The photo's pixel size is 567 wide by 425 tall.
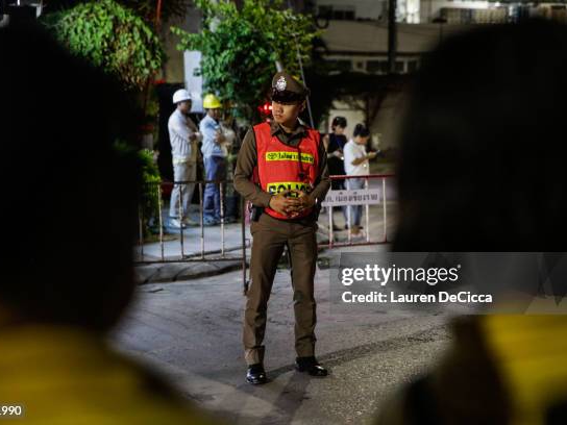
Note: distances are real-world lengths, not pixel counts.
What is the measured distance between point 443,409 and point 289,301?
21.8 ft

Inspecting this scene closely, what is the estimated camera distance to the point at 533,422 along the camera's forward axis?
3.65 feet

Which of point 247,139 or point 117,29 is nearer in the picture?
point 247,139

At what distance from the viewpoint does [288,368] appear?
218 inches

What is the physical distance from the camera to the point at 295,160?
534 centimetres

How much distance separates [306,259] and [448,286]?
3.04 metres

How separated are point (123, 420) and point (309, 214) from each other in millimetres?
4395

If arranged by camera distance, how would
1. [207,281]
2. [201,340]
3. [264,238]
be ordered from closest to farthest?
[264,238]
[201,340]
[207,281]

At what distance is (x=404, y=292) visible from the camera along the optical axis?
2890 mm

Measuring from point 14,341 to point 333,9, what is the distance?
3249cm

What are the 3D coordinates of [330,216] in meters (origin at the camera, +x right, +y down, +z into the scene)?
(0.59, 0.05, 9.49)

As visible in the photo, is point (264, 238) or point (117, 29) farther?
point (117, 29)

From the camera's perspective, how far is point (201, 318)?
7.07 meters

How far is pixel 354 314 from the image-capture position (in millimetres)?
7151

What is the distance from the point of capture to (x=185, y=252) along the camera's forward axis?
982 centimetres

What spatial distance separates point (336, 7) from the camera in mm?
32569

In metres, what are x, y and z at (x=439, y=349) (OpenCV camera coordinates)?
(1.22, 1.07, 5.99)

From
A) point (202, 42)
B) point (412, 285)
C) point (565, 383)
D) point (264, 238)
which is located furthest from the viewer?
point (202, 42)

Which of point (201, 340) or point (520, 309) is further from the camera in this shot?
point (201, 340)

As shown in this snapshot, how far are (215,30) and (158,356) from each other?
855 centimetres

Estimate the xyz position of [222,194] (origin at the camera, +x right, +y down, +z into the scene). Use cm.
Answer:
(-73, -22, 914)

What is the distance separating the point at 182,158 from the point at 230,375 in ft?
22.9

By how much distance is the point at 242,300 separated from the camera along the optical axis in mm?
7784
